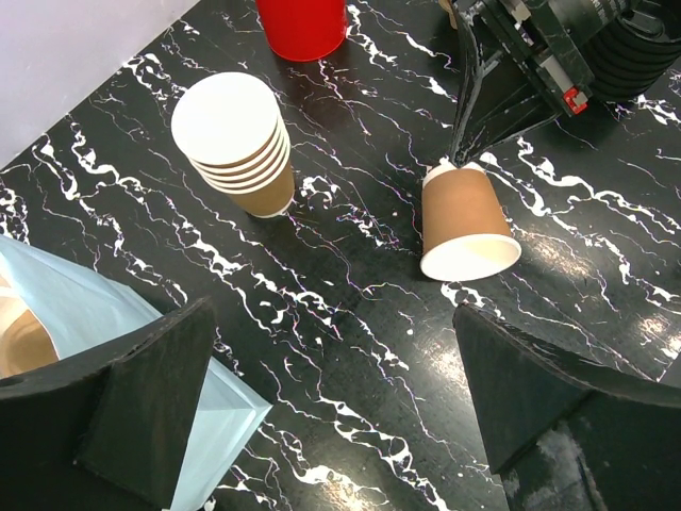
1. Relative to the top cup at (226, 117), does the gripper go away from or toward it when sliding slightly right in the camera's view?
Away from
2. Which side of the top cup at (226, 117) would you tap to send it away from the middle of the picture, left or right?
Right
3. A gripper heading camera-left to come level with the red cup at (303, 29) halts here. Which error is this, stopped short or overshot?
Stopped short
